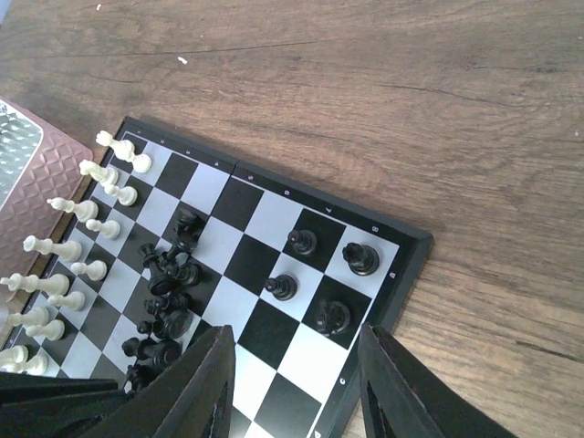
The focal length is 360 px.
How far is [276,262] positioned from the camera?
0.226m

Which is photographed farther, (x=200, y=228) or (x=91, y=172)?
(x=91, y=172)

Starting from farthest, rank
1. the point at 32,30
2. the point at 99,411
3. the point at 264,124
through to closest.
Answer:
the point at 32,30, the point at 264,124, the point at 99,411

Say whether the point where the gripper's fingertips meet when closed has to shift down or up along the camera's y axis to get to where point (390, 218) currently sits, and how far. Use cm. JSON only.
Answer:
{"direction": "up", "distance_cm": 3.5}

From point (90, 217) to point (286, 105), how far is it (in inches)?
7.41

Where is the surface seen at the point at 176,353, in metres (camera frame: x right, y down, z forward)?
(-0.074, 0.088, 0.230)

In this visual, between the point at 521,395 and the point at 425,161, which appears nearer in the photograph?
the point at 521,395

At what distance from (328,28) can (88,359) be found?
0.314 metres

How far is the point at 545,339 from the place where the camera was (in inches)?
6.90

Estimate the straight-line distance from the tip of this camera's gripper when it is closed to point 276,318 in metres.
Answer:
0.124

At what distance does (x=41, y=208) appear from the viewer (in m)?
0.329

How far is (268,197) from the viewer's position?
241 millimetres

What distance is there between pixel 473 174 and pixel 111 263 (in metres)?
0.267

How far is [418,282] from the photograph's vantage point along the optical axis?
20.5cm

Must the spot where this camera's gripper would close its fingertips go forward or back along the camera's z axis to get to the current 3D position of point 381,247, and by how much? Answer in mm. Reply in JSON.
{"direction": "forward", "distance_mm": 107}

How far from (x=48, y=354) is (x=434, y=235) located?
305 mm

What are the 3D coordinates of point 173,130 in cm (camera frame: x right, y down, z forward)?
(-10.4, -7.9, 31.7)

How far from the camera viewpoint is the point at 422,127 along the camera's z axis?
0.750ft

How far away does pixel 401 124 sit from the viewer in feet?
0.770

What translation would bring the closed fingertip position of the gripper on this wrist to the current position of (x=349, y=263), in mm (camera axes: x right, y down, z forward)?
(29, -11, 90)

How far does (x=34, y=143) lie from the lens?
40.5cm

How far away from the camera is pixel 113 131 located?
1.147 feet

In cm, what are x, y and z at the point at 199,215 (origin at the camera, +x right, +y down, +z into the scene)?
(-6.6, -0.2, 25.9)

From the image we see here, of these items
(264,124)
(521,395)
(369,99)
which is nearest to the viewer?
(521,395)

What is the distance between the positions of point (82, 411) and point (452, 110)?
0.280 m

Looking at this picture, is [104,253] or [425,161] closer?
[425,161]

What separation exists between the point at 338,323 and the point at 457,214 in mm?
93
